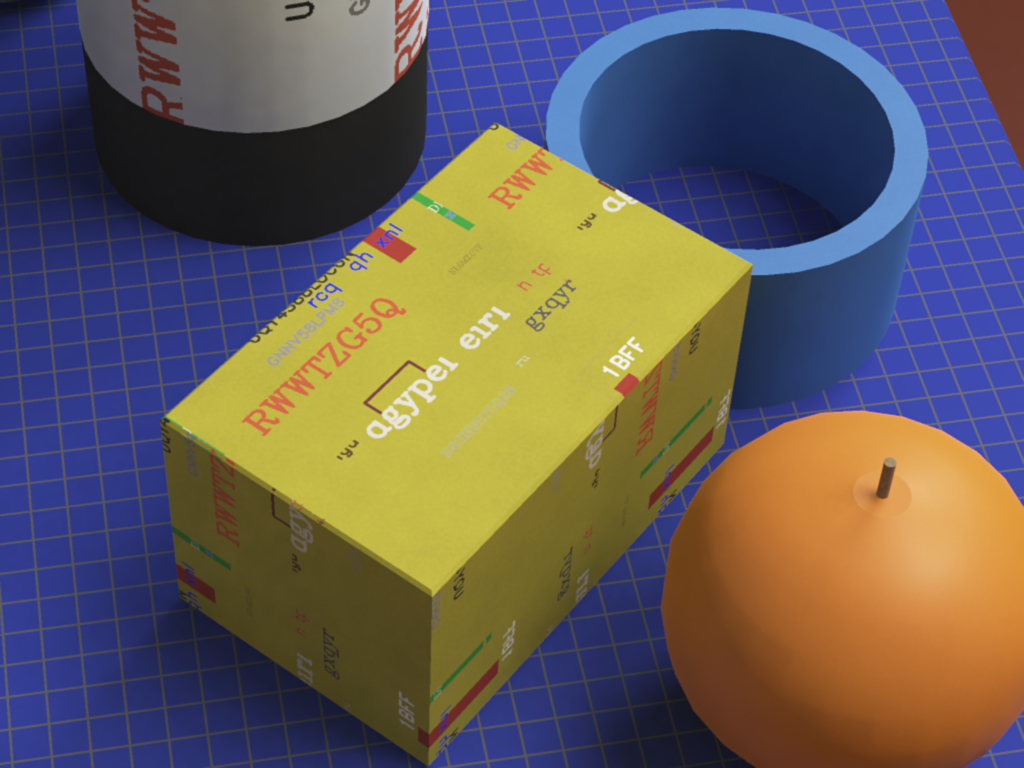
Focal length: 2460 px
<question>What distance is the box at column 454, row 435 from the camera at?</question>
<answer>19.9 inches</answer>
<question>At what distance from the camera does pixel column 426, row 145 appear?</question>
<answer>25.7 inches</answer>
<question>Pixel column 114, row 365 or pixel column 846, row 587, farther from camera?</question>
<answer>pixel column 114, row 365</answer>
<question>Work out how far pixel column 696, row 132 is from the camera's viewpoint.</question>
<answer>25.3 inches</answer>
